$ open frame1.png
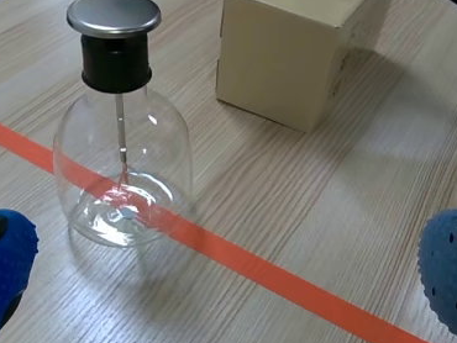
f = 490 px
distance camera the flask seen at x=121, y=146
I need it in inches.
11.5
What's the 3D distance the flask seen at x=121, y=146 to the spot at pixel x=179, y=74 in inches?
8.7
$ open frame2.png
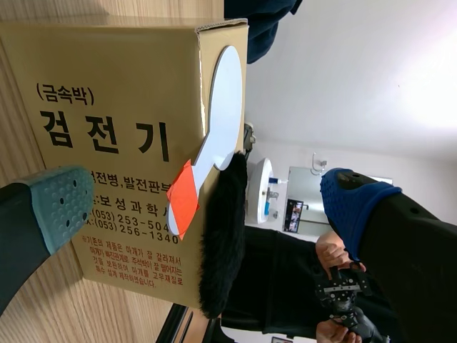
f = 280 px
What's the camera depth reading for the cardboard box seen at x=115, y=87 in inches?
5.0
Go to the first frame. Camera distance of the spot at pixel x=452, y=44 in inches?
22.5
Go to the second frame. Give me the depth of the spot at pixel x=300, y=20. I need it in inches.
47.0
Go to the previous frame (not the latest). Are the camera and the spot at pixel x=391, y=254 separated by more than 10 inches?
Yes
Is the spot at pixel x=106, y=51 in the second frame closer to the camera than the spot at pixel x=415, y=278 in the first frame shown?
Yes
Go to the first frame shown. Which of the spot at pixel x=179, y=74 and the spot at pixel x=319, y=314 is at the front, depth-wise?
spot at pixel x=319, y=314
